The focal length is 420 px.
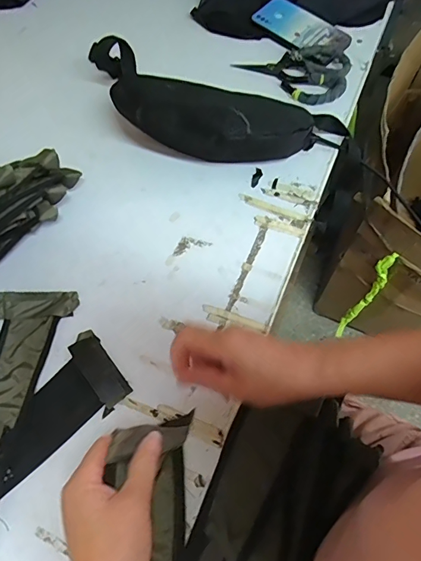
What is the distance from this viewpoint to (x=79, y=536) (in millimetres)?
290

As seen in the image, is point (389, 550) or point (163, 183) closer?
point (389, 550)

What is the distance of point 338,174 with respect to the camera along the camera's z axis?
82.1cm

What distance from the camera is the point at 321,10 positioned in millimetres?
690

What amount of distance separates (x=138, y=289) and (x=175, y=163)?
0.196 meters

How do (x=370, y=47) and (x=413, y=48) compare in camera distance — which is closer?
(x=370, y=47)

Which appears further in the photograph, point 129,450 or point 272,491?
point 272,491

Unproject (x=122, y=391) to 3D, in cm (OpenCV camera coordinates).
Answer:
(-10.2, 12.8, 48.3)

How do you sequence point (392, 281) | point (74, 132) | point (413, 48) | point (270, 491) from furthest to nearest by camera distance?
point (413, 48)
point (392, 281)
point (74, 132)
point (270, 491)

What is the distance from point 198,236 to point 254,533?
0.349 m

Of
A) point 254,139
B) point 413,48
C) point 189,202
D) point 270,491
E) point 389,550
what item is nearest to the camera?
point 389,550

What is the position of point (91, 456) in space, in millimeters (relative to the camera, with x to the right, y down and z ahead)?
(-92, 137, 327)

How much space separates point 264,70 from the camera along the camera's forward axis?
0.671 metres

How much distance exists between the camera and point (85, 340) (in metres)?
0.509

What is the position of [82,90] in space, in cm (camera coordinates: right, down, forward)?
(-20.8, -31.0, 68.5)

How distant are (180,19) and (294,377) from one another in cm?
66.0

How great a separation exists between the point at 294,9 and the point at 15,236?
57.4 cm

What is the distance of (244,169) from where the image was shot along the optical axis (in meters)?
0.596

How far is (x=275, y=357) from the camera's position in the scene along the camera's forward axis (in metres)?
0.354

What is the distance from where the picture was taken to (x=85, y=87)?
27.05 inches

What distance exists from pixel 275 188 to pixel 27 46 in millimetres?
515

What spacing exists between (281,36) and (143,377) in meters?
0.580

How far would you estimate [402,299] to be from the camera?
0.896 meters
